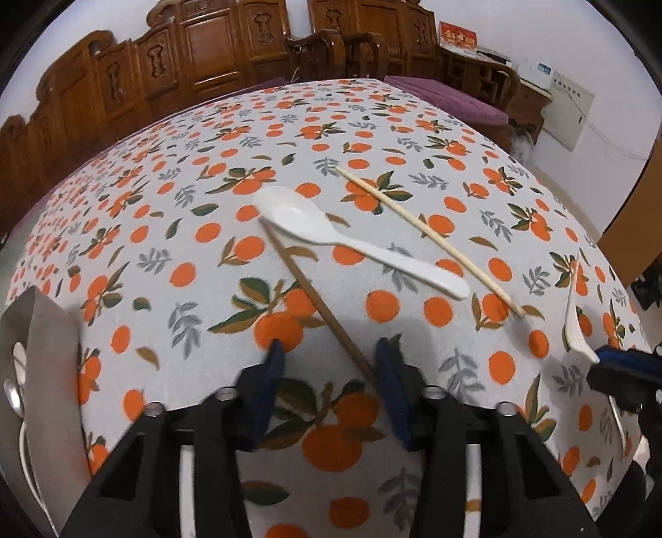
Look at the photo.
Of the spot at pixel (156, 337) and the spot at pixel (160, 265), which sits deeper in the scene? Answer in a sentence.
Seen from the camera, of the spot at pixel (156, 337) and the spot at pixel (160, 265) the further one is the spot at pixel (160, 265).
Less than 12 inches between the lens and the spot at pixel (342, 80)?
No.
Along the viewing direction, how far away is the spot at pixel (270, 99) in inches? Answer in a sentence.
From the lens, the spot at pixel (270, 99) is about 14.5 inches away.
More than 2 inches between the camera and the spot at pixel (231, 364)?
Yes.
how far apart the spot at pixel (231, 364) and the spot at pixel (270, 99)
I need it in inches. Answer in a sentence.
The spot at pixel (270, 99) lies at a distance from the spot at pixel (231, 364) of about 17.8 inches.
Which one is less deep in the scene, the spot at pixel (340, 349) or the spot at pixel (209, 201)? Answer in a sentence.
Between the spot at pixel (340, 349) and the spot at pixel (209, 201), the one more in the foreground is the spot at pixel (340, 349).
